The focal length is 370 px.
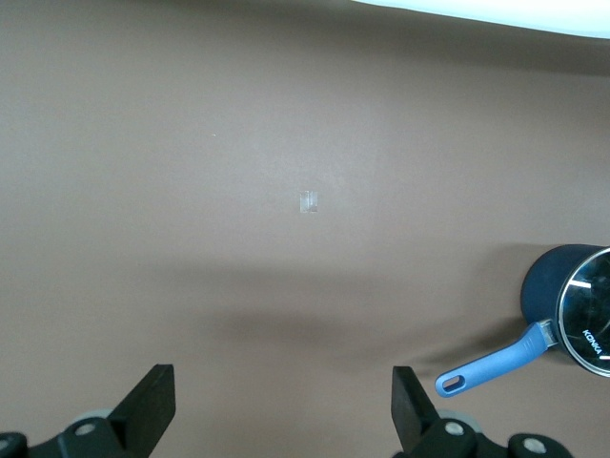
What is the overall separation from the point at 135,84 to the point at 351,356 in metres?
0.486

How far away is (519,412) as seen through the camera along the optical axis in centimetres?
55.5

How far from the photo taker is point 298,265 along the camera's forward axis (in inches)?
20.68

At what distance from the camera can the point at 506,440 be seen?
556mm

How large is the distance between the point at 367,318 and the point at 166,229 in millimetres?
312

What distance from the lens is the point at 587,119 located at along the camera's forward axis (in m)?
0.528

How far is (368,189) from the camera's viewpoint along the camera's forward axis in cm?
52.3

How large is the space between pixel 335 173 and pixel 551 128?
31.9cm

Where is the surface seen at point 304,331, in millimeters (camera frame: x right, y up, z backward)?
(-5, -142, -532)

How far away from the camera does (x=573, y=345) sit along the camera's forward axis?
466 mm

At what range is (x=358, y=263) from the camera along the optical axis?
0.529 metres

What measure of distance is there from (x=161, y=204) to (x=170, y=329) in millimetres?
178

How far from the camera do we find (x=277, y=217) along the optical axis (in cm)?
52.0

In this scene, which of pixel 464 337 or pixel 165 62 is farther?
pixel 464 337

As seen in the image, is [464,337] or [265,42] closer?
[265,42]

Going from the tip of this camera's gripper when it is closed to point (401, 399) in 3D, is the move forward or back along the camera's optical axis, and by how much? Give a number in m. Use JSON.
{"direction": "back", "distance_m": 0.029}

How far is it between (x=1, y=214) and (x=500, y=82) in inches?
28.41

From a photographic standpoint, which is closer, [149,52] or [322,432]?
[149,52]

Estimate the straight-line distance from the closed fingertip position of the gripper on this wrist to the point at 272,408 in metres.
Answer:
0.424

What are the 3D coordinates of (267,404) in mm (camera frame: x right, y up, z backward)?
(-59, -250, -538)

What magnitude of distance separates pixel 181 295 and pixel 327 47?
40.2cm

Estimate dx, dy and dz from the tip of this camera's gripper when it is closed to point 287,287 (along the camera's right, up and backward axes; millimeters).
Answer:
(-19, -15, -363)

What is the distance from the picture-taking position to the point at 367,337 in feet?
1.762

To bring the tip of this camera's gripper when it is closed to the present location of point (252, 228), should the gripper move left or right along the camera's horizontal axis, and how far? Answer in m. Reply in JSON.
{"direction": "left", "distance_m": 0.068}

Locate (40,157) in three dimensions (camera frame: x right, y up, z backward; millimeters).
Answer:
(-367, 103, -502)
